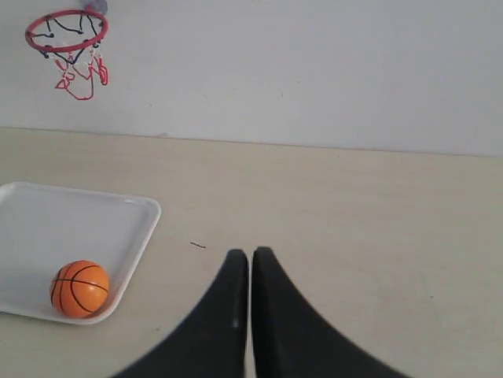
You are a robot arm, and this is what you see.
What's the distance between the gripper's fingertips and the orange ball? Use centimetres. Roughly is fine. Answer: 35cm
